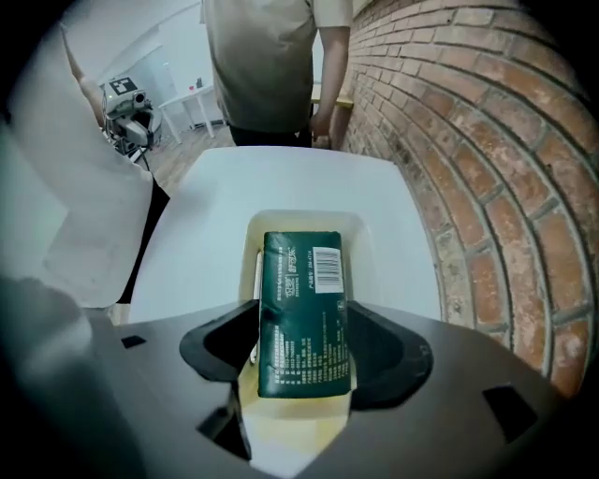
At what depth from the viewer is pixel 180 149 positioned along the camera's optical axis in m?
1.74

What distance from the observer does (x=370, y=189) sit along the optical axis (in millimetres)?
290

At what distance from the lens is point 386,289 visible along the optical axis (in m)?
0.20

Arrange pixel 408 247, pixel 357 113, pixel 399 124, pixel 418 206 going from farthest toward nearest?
1. pixel 357 113
2. pixel 399 124
3. pixel 418 206
4. pixel 408 247

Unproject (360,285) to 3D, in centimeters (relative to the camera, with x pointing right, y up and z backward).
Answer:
(9.1, -7.3, -19.9)

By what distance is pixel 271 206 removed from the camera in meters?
0.26

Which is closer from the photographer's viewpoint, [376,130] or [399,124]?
[399,124]

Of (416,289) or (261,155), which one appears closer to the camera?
(416,289)

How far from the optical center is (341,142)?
102.3cm

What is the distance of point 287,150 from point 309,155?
6.5 cm

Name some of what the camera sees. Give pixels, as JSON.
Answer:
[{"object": "green tissue pack", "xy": [303, 317]}, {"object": "cream holder", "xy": [301, 221]}]

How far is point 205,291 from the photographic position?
0.624ft

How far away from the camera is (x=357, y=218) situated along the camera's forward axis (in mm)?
253

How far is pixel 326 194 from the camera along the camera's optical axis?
10.97 inches

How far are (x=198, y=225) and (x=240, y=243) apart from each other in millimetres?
104

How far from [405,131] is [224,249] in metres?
0.53

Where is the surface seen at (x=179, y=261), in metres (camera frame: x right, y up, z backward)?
(-0.221, -0.044, -0.210)

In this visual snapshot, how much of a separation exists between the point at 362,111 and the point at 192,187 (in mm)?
857
